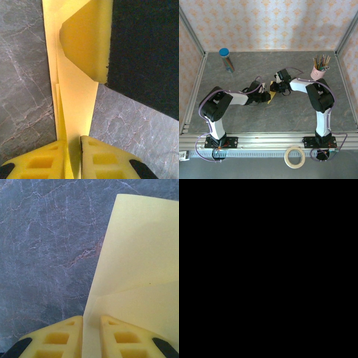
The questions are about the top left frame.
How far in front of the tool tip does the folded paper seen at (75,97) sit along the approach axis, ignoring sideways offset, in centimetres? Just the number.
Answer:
1.9
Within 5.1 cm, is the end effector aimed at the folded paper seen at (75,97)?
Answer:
Yes.
